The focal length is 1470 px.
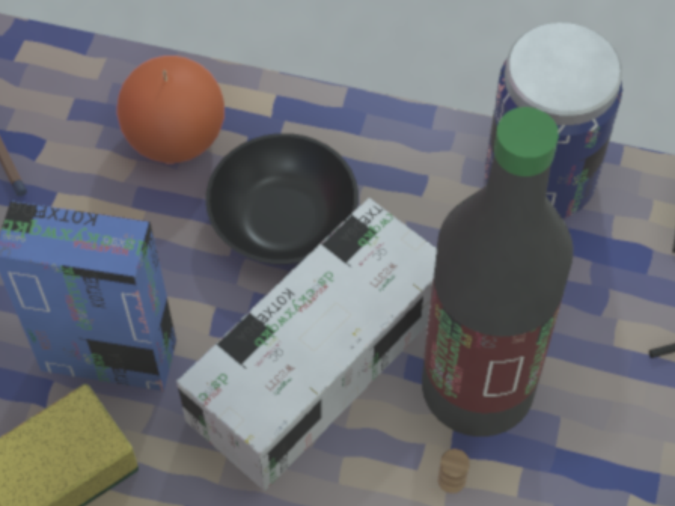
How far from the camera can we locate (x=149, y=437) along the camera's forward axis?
97.0cm

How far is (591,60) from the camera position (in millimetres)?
954

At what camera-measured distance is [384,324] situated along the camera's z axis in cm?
93.8

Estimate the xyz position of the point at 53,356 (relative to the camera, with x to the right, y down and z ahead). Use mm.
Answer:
(-188, 68, 967)

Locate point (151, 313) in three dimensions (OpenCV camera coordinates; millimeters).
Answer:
(-115, 38, 907)

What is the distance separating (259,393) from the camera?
91.5 cm

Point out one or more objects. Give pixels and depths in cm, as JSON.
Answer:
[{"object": "box", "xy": [88, 294], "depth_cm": 87.6}, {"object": "sponge", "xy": [54, 464], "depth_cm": 92.0}, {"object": "bowl", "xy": [280, 196], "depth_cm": 105.7}, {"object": "cylinder", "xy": [454, 470], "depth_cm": 92.4}]

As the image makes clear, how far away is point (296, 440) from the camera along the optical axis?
3.070 feet

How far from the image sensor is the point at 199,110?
3.367 ft

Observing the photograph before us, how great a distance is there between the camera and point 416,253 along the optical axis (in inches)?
37.93

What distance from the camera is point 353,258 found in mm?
962
